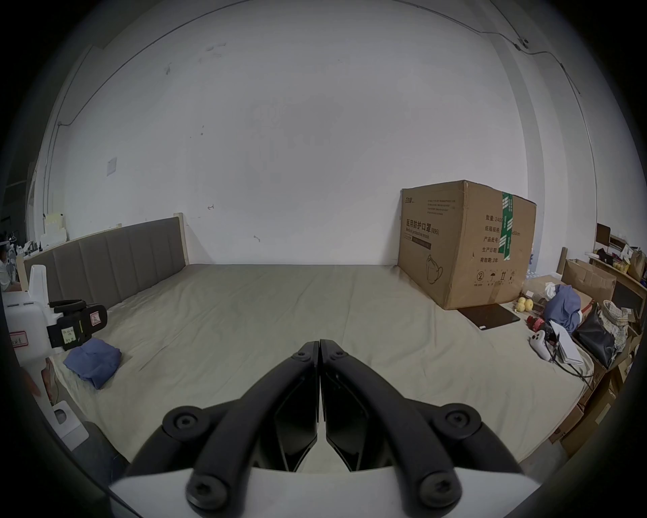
As far as I can tell, the spot at pixel [215, 210] is forty-four inches from the camera.
A straight line from the spot at pixel [323, 176] to the spot at pixel [259, 235] would be twenty-one inches long.
Between the spot at pixel [395, 320] and the spot at pixel [333, 255], the distance is twenty-seven inches.
Between the spot at pixel [323, 176] and the spot at pixel [198, 357], the object deeper in the scene is the spot at pixel [323, 176].
For the spot at pixel [284, 172] versus the spot at pixel [395, 320], closer to the camera is the spot at pixel [395, 320].
